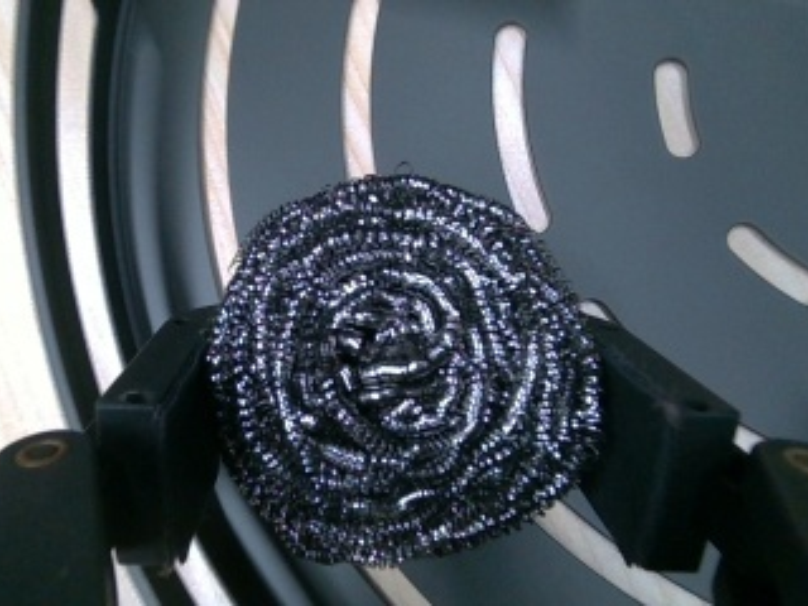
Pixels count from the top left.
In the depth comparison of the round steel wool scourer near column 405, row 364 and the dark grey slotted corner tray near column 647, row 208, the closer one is the round steel wool scourer.
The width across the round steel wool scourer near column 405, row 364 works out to 0.05 m.
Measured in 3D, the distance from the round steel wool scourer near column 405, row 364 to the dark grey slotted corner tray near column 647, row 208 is 0.10 m.
